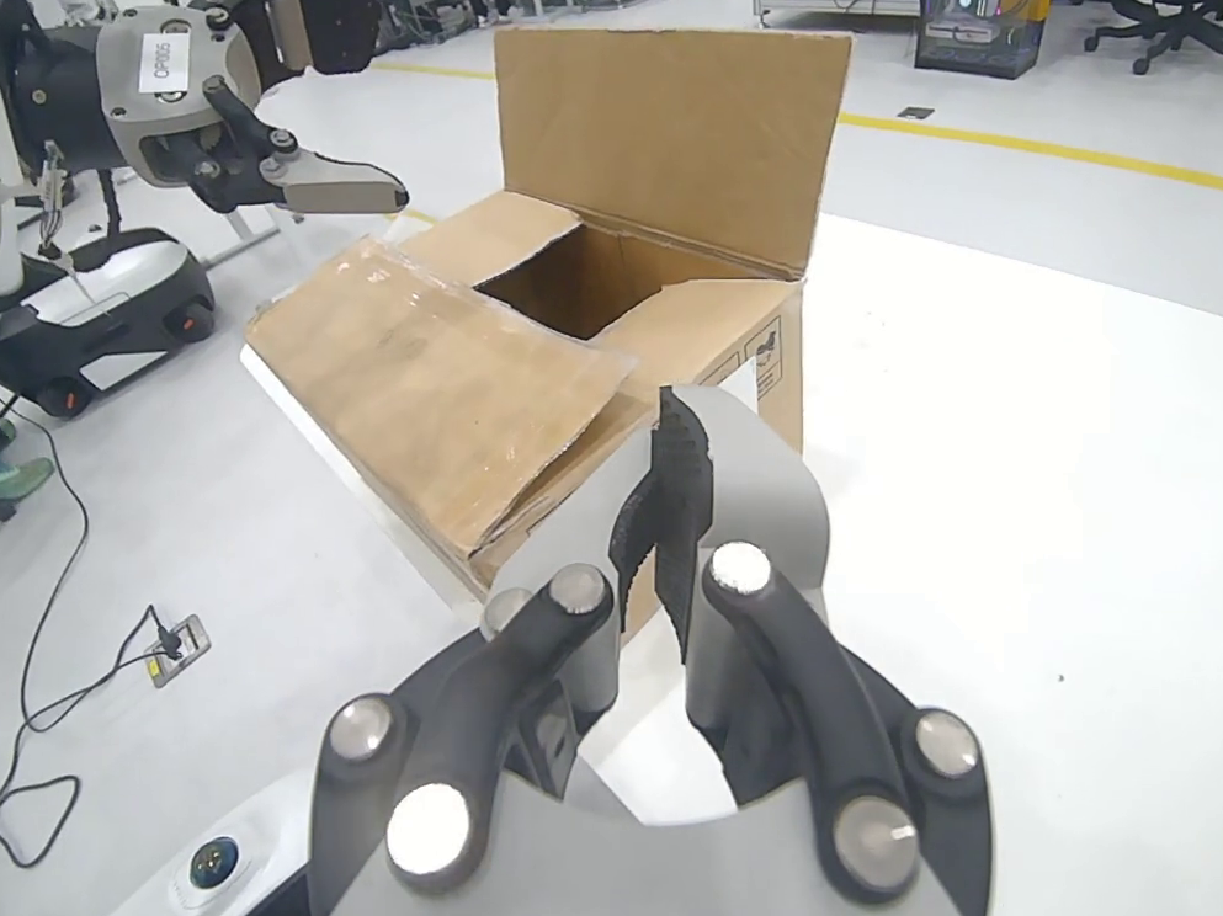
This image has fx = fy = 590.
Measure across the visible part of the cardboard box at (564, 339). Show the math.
Actual size ≈ 31.0 cm
Edge pixels: (410, 522), (824, 35)
Apparent size = √((824 - 410)² + (522 - 35)²) = 639 px
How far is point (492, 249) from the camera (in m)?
0.424
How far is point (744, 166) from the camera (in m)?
0.340
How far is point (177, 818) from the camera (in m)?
0.939
